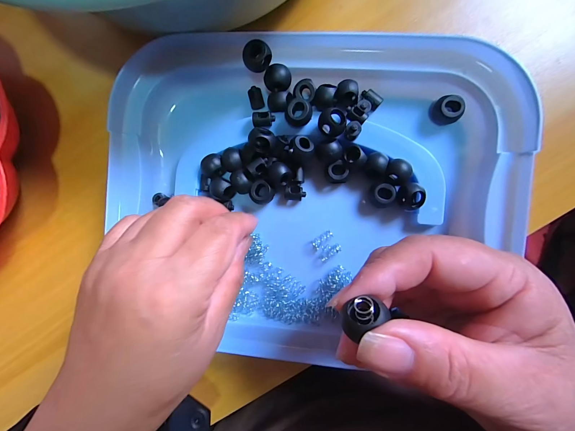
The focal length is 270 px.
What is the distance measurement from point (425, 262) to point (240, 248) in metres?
0.101

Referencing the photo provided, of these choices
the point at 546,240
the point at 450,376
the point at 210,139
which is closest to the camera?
the point at 450,376

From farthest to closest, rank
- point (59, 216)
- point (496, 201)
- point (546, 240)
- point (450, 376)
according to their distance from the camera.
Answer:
1. point (546, 240)
2. point (59, 216)
3. point (496, 201)
4. point (450, 376)

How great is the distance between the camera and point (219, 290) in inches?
5.66

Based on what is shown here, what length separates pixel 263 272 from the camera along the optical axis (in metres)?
0.195

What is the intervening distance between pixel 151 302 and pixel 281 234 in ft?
0.330

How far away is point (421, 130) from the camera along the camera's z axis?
0.186m

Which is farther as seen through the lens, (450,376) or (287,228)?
(287,228)

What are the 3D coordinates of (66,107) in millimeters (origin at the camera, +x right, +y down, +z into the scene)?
(-177, -87, 213)

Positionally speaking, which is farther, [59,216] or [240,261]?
[59,216]

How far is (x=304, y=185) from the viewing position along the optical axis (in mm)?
192

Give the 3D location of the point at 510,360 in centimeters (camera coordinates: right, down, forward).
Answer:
(7.6, 4.9, 9.0)

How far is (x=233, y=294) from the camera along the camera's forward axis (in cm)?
15.4

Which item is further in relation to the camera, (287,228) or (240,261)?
(287,228)

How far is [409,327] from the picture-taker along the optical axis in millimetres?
91

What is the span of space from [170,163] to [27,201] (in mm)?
132

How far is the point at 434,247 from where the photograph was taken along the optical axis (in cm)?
10.2

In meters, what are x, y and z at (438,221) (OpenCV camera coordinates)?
(0.100, 0.004, 0.176)

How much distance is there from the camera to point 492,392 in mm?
84

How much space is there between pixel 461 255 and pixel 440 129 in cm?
11.9

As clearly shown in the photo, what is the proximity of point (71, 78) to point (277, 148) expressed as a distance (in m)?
0.183

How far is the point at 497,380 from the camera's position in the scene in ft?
0.281

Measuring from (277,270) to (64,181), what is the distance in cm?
19.0
